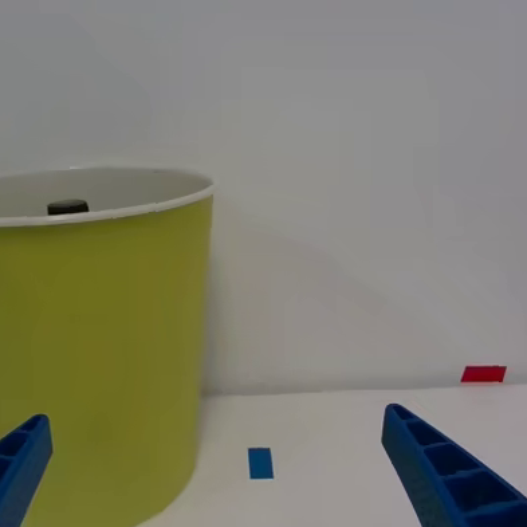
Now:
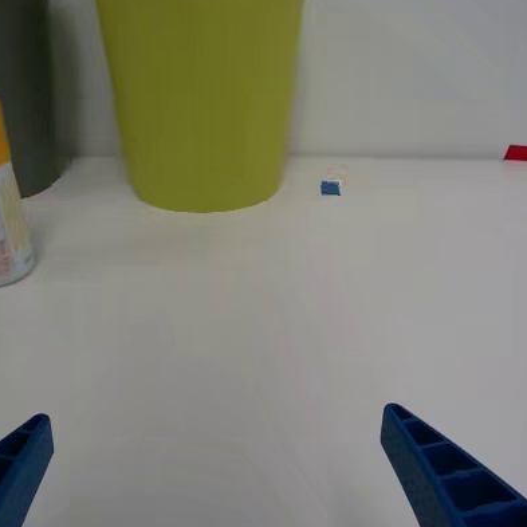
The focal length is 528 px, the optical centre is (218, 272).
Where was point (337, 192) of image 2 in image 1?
[268, 468]
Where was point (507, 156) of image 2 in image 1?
[464, 378]
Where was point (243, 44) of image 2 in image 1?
[128, 339]
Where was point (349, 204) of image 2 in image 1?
[286, 496]
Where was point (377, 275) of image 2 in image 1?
out of view
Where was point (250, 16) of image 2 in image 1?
[134, 307]
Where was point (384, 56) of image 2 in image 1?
[314, 282]
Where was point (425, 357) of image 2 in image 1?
out of view
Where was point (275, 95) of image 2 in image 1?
[179, 379]
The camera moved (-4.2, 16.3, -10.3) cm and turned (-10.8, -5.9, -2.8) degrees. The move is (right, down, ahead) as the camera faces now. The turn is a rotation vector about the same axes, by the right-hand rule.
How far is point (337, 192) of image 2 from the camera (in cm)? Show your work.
Match in image 1: (268, 468)
Lens distortion: small
Without the rotation = (268, 468) rotated by (10.8, 5.9, 2.8) degrees = (313, 366)
Shift in y = 366 - 192 = 174 px
Pixels from centre = 366 - 272 = 94 px
Depth = (focal length * move down - pixels from centre * move ahead) / shift = (528 * 16.3 - 94 * (-10.3)) / 174 = (8606.4 - (-968.2)) / 174 = 9574.6 / 174 = 55.0 cm
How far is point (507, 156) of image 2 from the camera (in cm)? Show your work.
Match in image 1: (464, 378)
Lens distortion: small
Without the rotation = (464, 378) rotated by (10.8, 5.9, 2.8) degrees = (524, 294)
Shift in y = 294 - 156 = 138 px
Pixels from centre = 294 - 272 = 22 px
Depth = (focal length * move down - pixels from centre * move ahead) / shift = (528 * 16.3 - 22 * (-10.3)) / 138 = (8606.4 - (-226.6)) / 138 = 8833 / 138 = 64.0 cm
